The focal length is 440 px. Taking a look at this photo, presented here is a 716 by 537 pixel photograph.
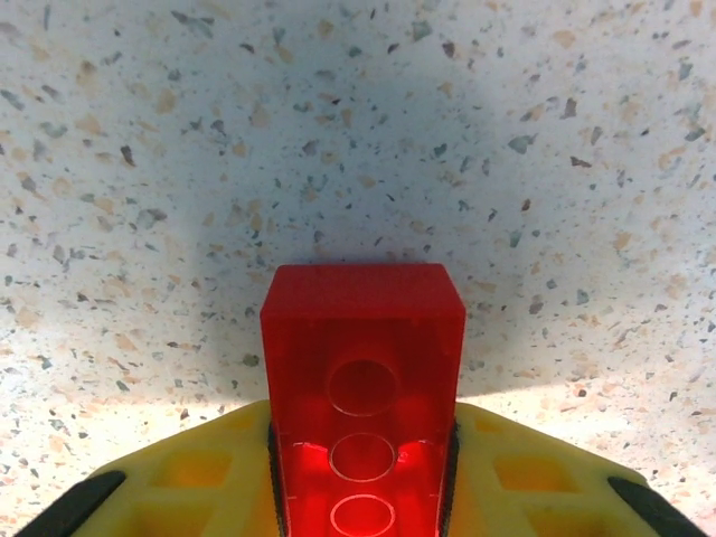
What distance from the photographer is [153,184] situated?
0.081 metres

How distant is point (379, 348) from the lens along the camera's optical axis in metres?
0.070

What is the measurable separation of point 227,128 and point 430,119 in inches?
1.41

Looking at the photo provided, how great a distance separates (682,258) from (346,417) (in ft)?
0.246

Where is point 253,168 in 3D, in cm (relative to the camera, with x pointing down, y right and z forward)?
(-1.8, -1.9, 8.0)

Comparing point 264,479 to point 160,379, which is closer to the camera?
point 264,479

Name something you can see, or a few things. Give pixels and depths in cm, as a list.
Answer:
- red brick (363, 380): 7.2 cm
- table (336, 112): 7.6 cm

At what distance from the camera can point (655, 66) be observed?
7.4 cm

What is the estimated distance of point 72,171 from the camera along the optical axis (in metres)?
0.079

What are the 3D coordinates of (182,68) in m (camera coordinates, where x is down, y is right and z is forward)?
(-0.034, -0.030, 0.073)

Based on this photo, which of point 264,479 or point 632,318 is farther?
point 632,318

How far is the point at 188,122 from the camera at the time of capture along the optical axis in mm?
76

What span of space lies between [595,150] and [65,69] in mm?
94

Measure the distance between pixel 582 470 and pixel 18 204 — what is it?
4.22 inches

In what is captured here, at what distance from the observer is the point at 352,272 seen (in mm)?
82

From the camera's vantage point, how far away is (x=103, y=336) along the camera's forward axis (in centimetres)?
9.3

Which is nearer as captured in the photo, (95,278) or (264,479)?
(264,479)

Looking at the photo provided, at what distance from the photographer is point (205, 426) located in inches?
2.99
